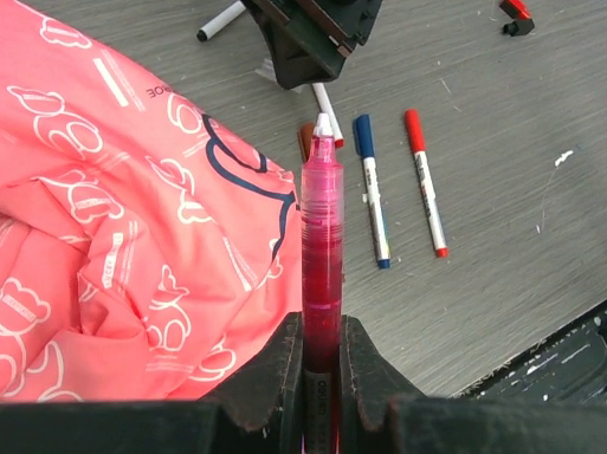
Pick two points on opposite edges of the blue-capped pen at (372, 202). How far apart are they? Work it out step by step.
Real size ≈ 13.9 cm
Edges: (360, 116), (382, 268)
Size in the image = √((382 − 360)² + (268 − 116)²) = 154 px
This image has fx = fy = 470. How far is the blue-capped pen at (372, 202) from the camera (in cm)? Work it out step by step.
Depth = focal length × real size / size in the image = 470 × 13.9 / 154 = 42.4 cm
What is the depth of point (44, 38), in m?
0.33
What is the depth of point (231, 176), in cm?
34.6
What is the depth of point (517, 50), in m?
0.50
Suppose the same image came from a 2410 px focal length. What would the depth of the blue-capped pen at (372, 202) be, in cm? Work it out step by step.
Depth = focal length × real size / size in the image = 2410 × 13.9 / 154 = 217.5 cm
